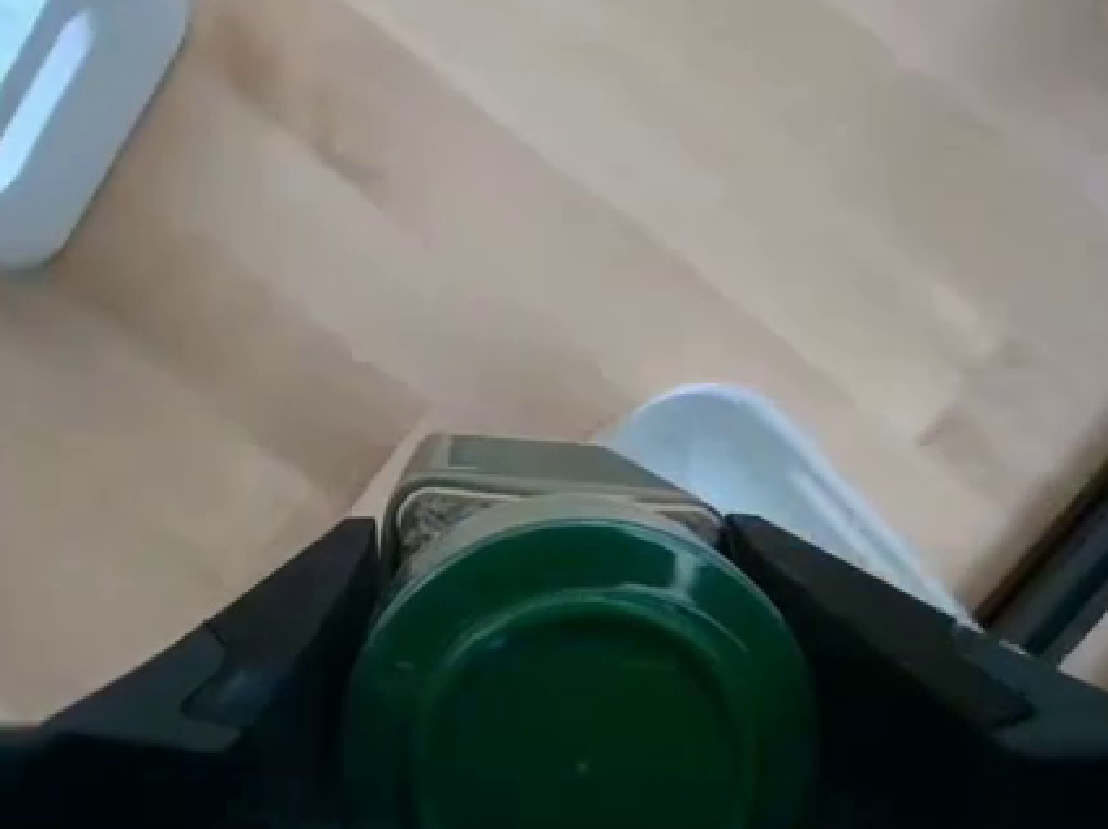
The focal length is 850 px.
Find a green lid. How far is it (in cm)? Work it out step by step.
Location: (577, 718)
Endpoints: (350, 690), (809, 690)
Apparent size = 809 - 350 = 459 px
True size ≈ 4.2 cm
Depth = focal length × true size / apparent size = 850 × 4.2 / 459 = 7.8 cm
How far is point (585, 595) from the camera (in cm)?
7.2
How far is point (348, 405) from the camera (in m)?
0.30
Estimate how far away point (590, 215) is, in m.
0.29
